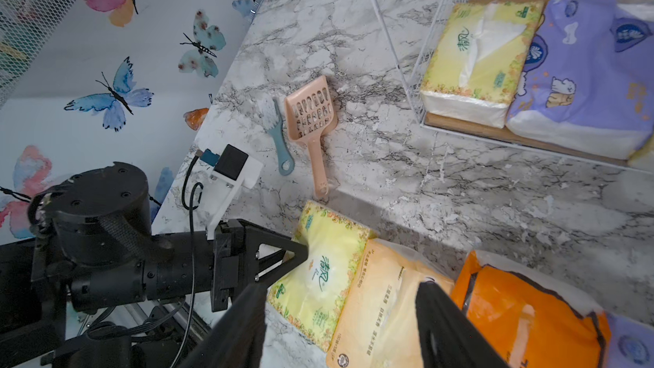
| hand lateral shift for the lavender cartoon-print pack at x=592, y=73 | 23 cm right |
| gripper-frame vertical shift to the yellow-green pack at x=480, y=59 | 4 cm up |
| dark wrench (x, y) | not in frame |
